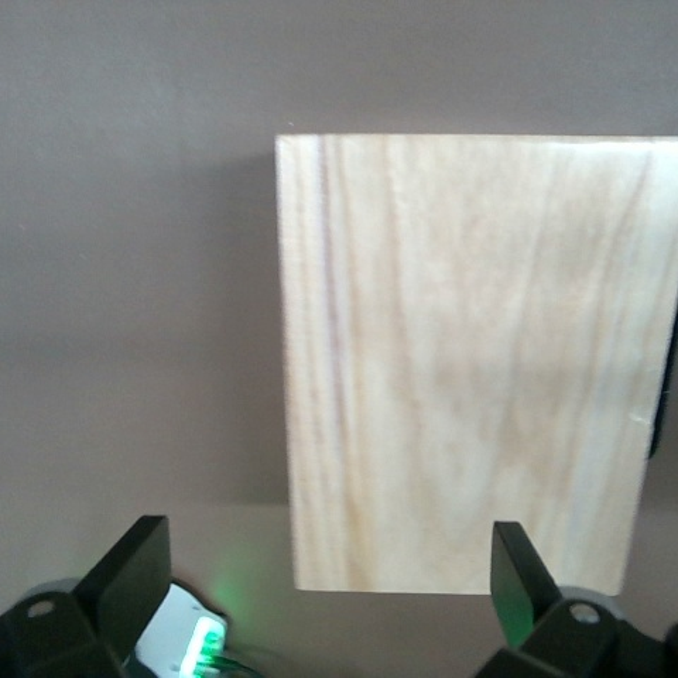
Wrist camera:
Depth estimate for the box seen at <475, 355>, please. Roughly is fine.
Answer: The depth is 37 cm.
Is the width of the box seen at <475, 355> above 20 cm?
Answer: yes
